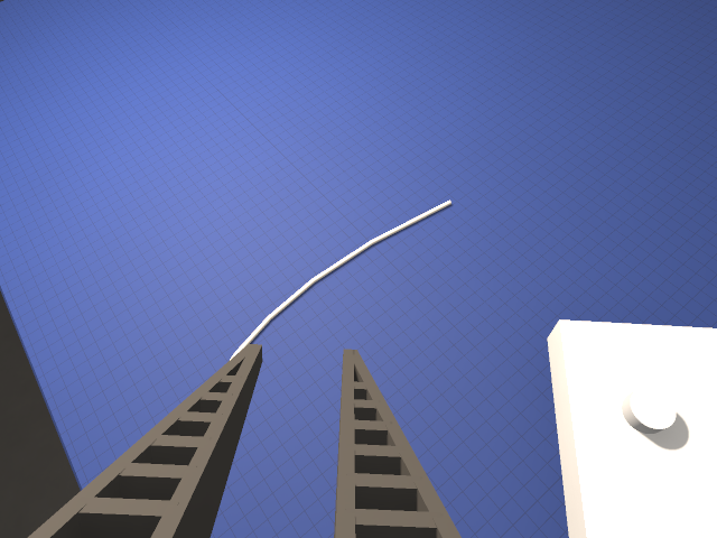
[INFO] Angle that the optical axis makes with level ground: 58°
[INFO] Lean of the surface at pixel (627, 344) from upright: 90°
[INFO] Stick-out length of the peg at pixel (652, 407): 1.0 cm
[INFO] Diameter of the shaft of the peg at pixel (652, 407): 2.0 cm
